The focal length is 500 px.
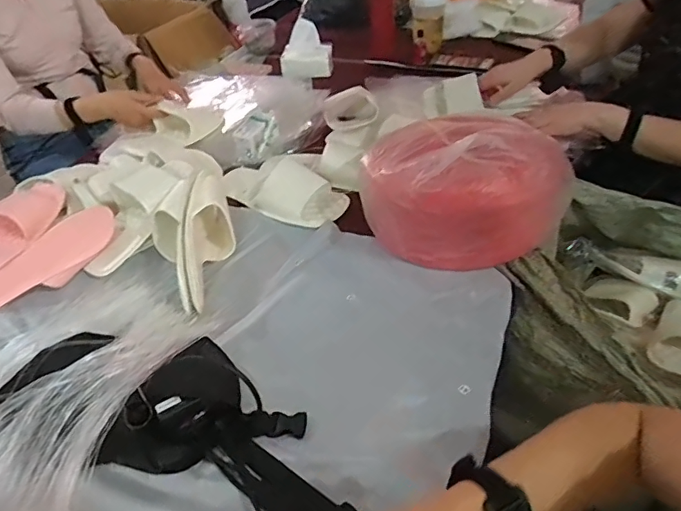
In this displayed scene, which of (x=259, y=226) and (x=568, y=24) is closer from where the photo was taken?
(x=259, y=226)

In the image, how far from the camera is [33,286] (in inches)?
29.84

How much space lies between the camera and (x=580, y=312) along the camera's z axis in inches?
26.94

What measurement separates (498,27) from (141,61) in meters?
1.089

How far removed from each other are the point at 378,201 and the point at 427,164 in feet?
0.329

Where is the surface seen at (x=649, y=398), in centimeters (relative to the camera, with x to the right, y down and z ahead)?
(37.9, 17.6, 61.6)

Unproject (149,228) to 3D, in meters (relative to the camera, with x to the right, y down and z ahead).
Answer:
(-0.311, -0.043, 0.815)

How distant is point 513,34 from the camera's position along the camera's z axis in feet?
5.257

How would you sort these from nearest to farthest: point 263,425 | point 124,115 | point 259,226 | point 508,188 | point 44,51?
point 263,425, point 508,188, point 259,226, point 124,115, point 44,51

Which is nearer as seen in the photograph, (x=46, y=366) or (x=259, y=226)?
(x=46, y=366)

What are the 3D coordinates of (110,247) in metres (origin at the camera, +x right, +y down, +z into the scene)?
(-0.363, -0.013, 0.794)

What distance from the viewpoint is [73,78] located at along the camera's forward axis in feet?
4.280

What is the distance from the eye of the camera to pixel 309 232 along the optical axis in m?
0.845

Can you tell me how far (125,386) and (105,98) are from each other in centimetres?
74.7

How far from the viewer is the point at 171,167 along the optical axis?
0.879 meters

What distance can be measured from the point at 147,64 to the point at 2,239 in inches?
26.17

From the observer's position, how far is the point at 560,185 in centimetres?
78.6

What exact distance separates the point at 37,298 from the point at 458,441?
2.068 feet

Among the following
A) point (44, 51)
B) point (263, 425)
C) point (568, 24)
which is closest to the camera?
point (263, 425)

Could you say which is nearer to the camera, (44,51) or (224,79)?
(44,51)

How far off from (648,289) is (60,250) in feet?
3.123

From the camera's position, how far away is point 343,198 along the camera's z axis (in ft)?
2.997

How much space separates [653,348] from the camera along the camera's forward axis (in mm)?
780
